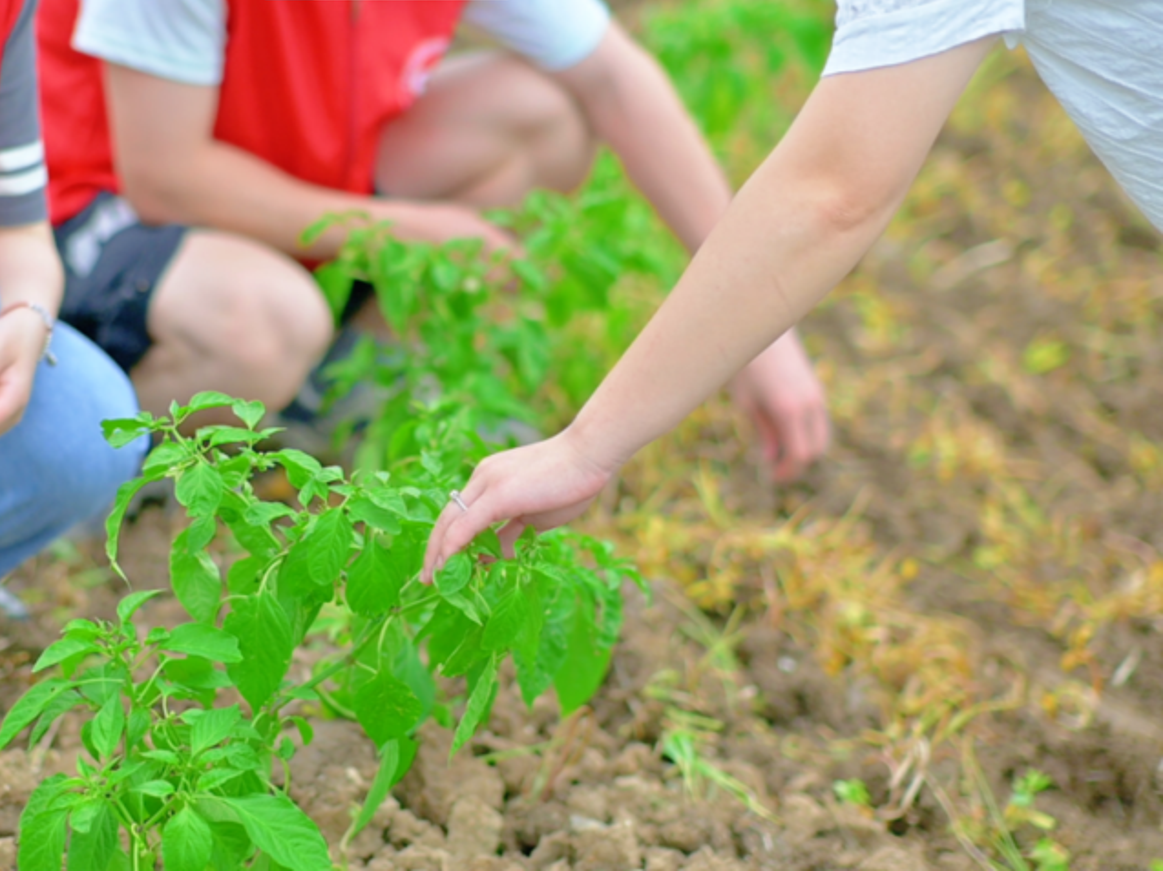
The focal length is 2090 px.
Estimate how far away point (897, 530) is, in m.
2.08
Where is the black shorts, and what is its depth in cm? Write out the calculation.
Location: (126, 276)
Edge pixels: (64, 265), (356, 313)
Size in the image = √((356 - 64)² + (313 - 265)²) = 296 px
Physical size ≈ 28.0 cm
Depth = focal length · physical size / size in the image = 2090 · 28.0 / 296 = 197.7 cm
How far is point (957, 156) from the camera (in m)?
2.92
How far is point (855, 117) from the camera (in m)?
1.30
